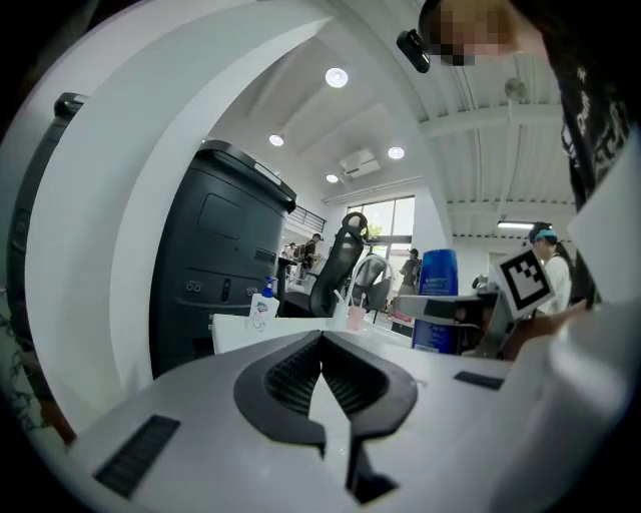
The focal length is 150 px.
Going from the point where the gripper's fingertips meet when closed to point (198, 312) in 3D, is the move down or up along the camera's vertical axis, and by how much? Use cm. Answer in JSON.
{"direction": "down", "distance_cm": 13.6}

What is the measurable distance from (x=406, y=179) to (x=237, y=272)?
601.8 cm

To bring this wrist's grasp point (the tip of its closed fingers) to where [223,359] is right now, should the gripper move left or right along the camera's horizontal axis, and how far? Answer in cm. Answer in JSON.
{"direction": "left", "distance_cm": 5.4}

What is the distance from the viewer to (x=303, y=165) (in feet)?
19.928

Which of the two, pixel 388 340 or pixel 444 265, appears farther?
pixel 388 340

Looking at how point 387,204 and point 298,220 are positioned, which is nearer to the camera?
point 387,204

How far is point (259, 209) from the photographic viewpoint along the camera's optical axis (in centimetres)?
58.8

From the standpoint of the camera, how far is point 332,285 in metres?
1.003

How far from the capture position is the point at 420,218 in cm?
442.8

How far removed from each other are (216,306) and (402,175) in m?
6.394

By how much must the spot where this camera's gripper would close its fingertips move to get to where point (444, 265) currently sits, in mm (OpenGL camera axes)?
(162, 42, -63)

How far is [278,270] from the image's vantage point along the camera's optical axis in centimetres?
96.8

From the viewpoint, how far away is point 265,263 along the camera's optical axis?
658 mm

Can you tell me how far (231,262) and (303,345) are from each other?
0.539m

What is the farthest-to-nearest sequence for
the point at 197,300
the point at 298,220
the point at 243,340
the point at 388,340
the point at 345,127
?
the point at 298,220
the point at 345,127
the point at 388,340
the point at 197,300
the point at 243,340

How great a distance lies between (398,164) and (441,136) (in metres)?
4.226

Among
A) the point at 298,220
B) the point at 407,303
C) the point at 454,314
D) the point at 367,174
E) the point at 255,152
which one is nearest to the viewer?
the point at 454,314

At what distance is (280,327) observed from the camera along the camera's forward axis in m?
0.451

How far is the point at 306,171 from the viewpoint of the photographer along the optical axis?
629.8cm

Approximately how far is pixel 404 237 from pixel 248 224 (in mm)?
5483

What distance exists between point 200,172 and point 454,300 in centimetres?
68.7

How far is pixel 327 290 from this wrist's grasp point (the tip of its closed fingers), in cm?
86.8

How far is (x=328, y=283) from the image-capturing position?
3.107 feet

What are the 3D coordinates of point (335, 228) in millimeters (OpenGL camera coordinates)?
(708, 1336, -7152)

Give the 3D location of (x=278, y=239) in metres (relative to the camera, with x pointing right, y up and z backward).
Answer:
(-0.202, 0.082, -0.723)

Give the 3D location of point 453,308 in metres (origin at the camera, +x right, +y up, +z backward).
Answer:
(0.147, -0.057, -0.130)

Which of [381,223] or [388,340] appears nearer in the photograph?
[388,340]
